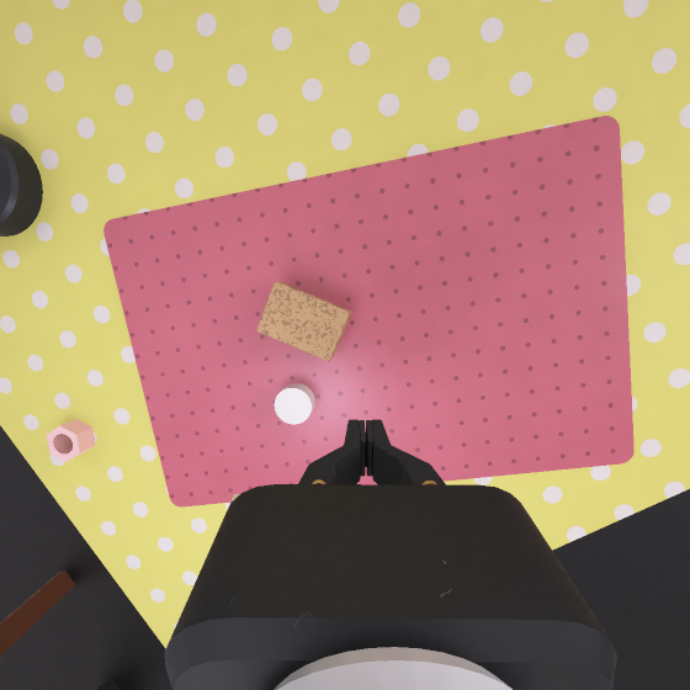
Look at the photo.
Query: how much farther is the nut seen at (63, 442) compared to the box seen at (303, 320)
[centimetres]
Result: roughly 6.1 centimeters
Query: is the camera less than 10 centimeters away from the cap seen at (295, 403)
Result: no
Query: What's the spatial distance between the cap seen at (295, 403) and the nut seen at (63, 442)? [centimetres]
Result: roughly 24.5 centimeters
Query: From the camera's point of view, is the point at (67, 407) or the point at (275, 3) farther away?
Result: the point at (67, 407)
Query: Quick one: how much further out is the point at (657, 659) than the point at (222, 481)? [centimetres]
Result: roughly 66.0 centimeters
